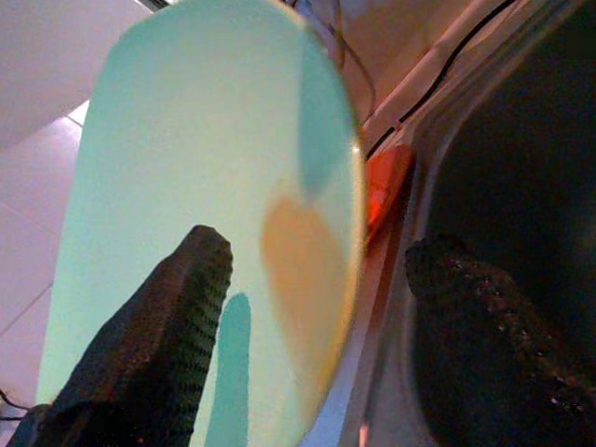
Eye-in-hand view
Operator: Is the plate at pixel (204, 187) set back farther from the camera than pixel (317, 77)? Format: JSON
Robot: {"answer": true}
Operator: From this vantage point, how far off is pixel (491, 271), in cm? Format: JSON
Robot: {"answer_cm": 7.7}
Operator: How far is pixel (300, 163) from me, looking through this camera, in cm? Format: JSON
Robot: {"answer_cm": 11.1}
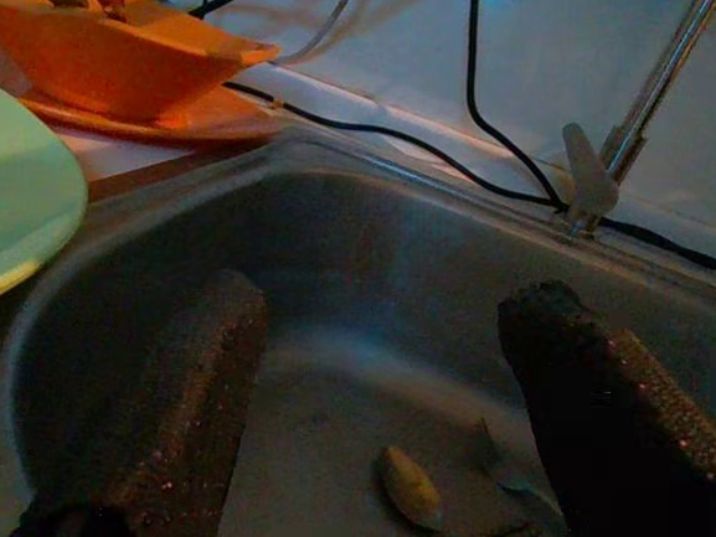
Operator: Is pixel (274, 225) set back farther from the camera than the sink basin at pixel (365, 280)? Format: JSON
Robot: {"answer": false}
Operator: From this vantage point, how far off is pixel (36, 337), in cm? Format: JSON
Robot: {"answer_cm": 13.8}
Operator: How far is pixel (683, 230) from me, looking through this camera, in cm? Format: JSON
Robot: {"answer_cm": 46.2}
